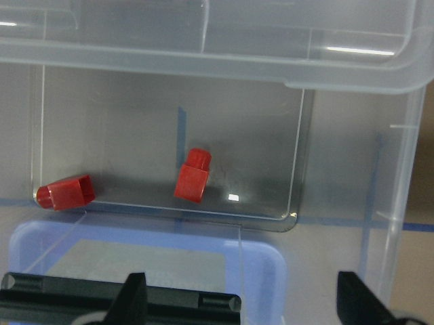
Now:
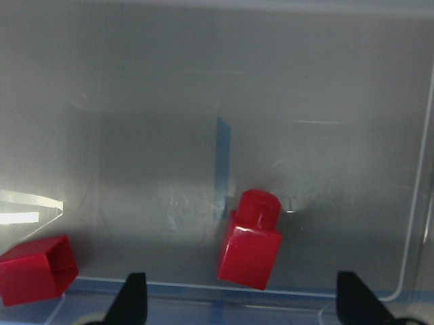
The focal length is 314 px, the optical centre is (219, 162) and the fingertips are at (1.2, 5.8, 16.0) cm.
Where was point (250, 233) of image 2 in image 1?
[192, 170]
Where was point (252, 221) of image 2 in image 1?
[194, 164]
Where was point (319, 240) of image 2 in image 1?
[238, 180]
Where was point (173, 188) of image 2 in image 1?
[151, 147]
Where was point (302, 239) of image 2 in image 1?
[228, 180]
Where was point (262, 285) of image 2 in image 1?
[199, 199]
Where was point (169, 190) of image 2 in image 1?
[149, 149]
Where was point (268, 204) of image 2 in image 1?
[204, 155]
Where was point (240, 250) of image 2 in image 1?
[186, 179]
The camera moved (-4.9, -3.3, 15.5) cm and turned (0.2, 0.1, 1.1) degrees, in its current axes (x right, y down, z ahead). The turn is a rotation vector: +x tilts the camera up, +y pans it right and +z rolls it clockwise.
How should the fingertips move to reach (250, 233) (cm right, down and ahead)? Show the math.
In image 1: (192, 170)
Lens distortion: small
With the camera's turn undone = (192, 170) rotated by (-0.2, -0.1, -1.1) degrees = (192, 172)
Parallax in y = 172 - 233 = -61 px
Pixels from centre = 172 - 162 = 10 px
Depth = (focal length × move down - pixels from centre × move ahead) / parallax = (314 × (-3.3) - 10 × 15.5) / (-61) = (-1036.2 - 155) / (-61) = -1191.2 / (-61) = 19.5 cm
Right of the camera = (x - centre x) × depth / focal length = (250 - 219) × 19.5 / 314 = 1.9 cm
Down from the camera = (y - centre y) × depth / focal length = (233 - 162) × 19.5 / 314 = 4.4 cm
Offset = (right, down, depth) - fingertips = (1.9, 4.4, 19.5) - (1.2, 5.8, 16.0) = (0.7, -1.4, 3.5) cm
Between the fingers? no
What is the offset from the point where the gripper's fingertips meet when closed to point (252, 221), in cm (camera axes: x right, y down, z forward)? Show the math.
In image 1: (194, 164)
Lens distortion: small
With the camera's turn undone = (194, 164) rotated by (-0.2, -0.1, -1.1) degrees = (194, 166)
Parallax in x = 194 - 252 = -58 px
Pixels from centre = 194 - 219 = -25 px
Depth = (focal length × move right - pixels from centre × move ahead) / parallax = (314 × (-4.9) - (-25) × 15.5) / (-58) = (-1538.6 - (-387.5)) / (-58) = -1151.1 / (-58) = 19.8 cm
Right of the camera = (x - centre x) × depth / focal length = (252 - 219) × 19.8 / 314 = 2.1 cm
Down from the camera = (y - centre y) × depth / focal length = (221 - 162) × 19.8 / 314 = 3.7 cm
Offset = (right, down, depth) - fingertips = (2.1, 3.7, 19.8) - (1.2, 5.8, 16.0) = (0.9, -2.1, 3.8) cm
Between the fingers? no
